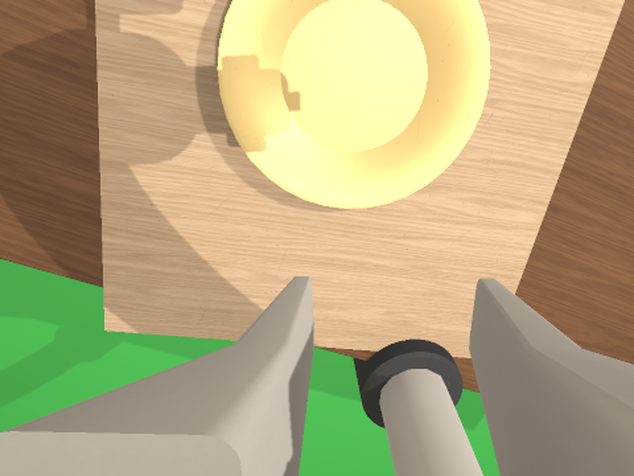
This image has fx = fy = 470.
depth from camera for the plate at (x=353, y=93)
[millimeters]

310 mm

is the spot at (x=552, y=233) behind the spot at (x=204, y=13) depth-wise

yes

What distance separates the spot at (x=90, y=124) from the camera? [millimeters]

315 mm

